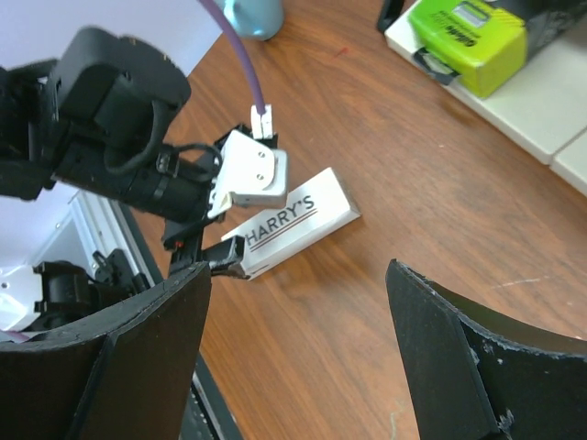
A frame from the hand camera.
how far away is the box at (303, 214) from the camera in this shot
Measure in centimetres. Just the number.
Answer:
40.4
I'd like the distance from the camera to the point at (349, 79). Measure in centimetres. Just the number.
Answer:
45.6
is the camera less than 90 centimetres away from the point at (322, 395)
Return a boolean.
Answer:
True
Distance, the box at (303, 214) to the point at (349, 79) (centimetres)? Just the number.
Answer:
19.1
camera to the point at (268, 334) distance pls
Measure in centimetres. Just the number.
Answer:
43.2
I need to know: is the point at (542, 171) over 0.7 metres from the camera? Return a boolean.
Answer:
False
